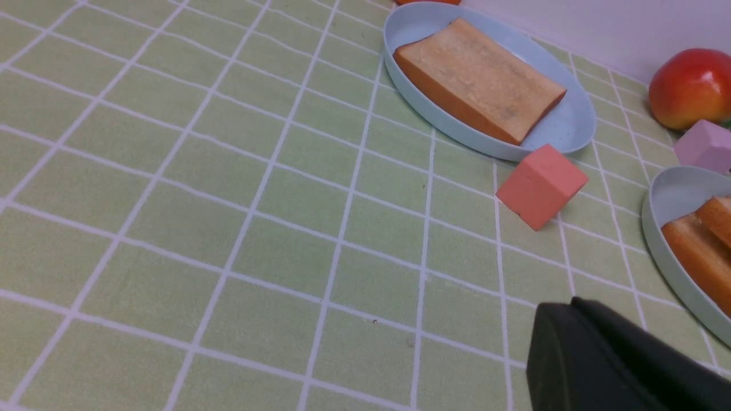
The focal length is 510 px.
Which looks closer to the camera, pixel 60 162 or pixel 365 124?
pixel 60 162

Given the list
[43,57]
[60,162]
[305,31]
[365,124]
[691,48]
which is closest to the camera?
[60,162]

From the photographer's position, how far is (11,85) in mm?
260

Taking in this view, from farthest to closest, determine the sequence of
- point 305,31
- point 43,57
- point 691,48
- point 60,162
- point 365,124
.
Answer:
point 691,48 > point 305,31 > point 365,124 > point 43,57 > point 60,162

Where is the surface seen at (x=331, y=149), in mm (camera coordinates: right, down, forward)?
(-23, -38, 314)

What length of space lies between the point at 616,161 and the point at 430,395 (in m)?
0.29

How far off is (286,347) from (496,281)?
12.9 centimetres

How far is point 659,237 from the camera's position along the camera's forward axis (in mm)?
348

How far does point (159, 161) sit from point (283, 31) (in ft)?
0.54

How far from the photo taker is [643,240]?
368 mm

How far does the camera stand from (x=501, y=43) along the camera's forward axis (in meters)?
0.47

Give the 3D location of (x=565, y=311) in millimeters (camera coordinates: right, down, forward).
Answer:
(41, 21, 107)

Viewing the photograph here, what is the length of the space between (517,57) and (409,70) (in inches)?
4.69

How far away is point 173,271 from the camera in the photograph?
22.6 centimetres

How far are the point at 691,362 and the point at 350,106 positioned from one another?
286 millimetres

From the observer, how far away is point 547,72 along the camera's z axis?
46.2 centimetres

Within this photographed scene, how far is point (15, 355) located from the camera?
18.3 cm

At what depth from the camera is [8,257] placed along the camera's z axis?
20.5 centimetres

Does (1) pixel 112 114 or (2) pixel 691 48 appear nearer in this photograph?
(1) pixel 112 114

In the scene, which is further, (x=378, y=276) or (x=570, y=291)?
(x=570, y=291)

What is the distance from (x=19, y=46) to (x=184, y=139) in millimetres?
103

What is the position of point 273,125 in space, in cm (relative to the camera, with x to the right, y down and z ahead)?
(-5.7, -5.2, 31.0)

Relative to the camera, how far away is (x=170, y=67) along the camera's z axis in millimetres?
310
